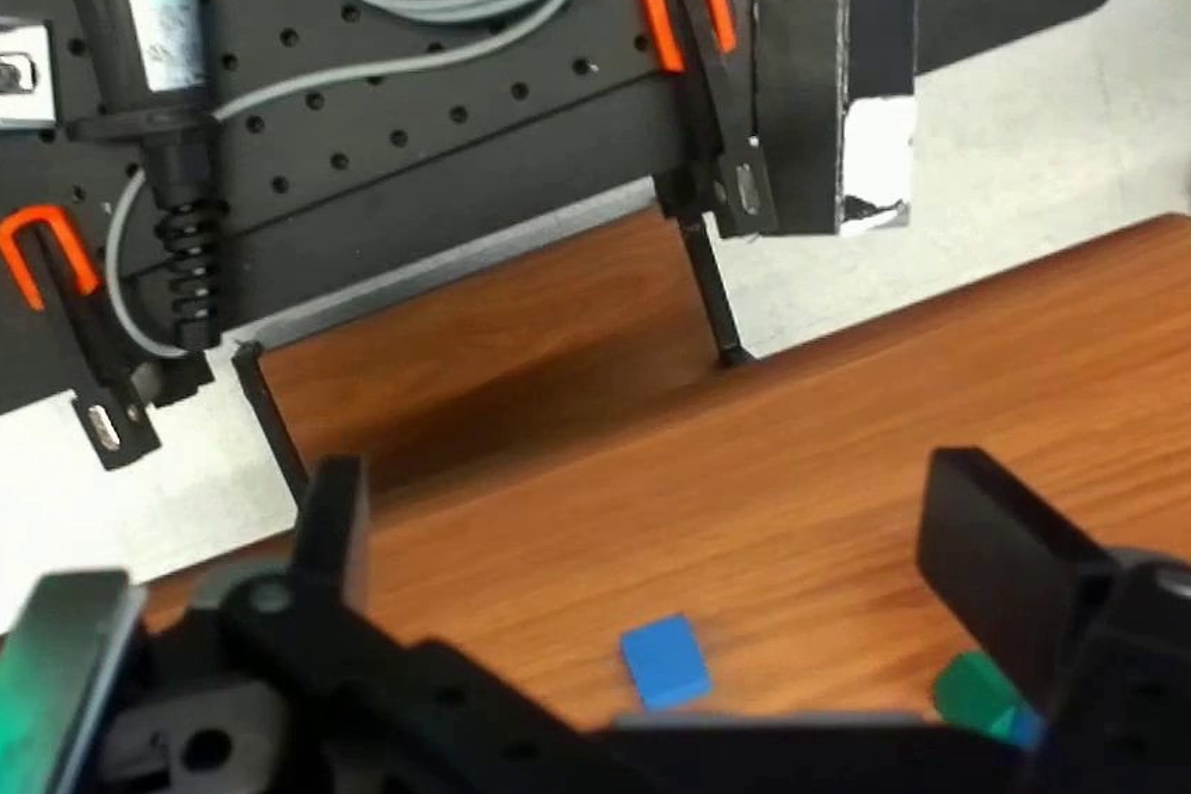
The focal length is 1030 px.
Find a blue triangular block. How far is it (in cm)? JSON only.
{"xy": [667, 664], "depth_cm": 43.2}
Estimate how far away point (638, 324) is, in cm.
114.0
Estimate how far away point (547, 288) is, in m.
1.122
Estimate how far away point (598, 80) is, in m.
0.413
